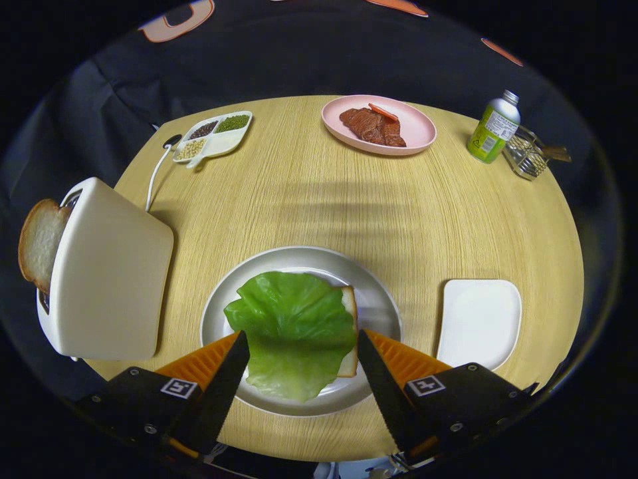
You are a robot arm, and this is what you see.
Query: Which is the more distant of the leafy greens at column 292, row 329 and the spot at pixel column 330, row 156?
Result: spot at pixel column 330, row 156
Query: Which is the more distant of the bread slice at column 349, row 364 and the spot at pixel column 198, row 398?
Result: bread slice at column 349, row 364
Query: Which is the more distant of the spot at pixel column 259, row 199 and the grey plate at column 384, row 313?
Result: spot at pixel column 259, row 199
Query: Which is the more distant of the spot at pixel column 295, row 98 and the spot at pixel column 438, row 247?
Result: spot at pixel column 295, row 98
